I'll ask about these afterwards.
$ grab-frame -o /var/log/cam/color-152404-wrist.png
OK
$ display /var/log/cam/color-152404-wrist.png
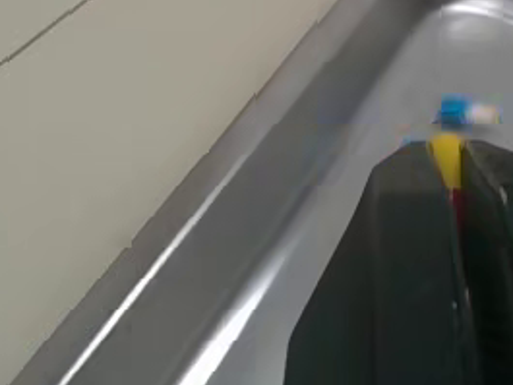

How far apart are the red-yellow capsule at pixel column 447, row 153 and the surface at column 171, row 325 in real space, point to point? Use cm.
12.2 centimetres
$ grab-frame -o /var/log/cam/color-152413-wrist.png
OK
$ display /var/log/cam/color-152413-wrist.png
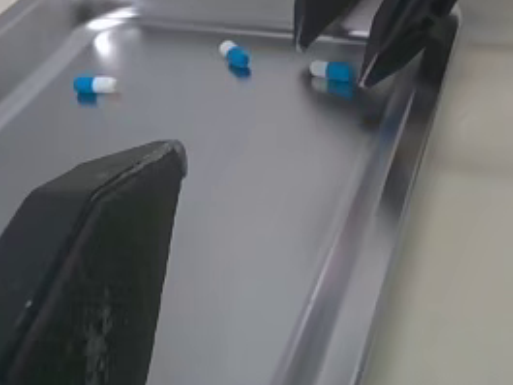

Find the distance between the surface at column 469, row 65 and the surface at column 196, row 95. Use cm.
12.0 centimetres
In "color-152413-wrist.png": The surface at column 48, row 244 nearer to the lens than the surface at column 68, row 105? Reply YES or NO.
YES
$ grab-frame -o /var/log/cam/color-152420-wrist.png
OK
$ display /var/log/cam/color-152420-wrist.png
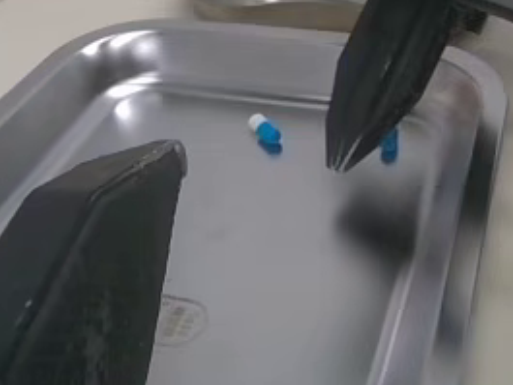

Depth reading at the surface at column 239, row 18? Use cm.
39.1 centimetres
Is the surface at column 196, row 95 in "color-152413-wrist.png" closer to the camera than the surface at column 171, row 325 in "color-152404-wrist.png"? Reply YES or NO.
NO
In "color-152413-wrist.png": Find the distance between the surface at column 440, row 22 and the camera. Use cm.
30.0 centimetres
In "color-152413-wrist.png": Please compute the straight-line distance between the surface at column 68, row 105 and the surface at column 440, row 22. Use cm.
16.3 centimetres
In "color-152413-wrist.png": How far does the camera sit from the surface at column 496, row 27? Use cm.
34.3 centimetres
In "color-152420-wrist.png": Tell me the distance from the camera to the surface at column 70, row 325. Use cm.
7.1 centimetres
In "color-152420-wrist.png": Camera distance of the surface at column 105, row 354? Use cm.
7.9 centimetres
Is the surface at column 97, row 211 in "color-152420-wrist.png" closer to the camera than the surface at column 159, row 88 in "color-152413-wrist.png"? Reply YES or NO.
YES
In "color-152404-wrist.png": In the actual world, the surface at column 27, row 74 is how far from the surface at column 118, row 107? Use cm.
3.8 centimetres
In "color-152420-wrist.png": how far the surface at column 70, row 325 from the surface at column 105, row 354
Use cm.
0.9 centimetres
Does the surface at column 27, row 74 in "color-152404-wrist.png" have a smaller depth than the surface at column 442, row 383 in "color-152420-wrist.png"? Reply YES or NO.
NO
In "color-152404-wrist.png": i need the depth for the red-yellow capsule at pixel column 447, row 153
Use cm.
9.1 centimetres
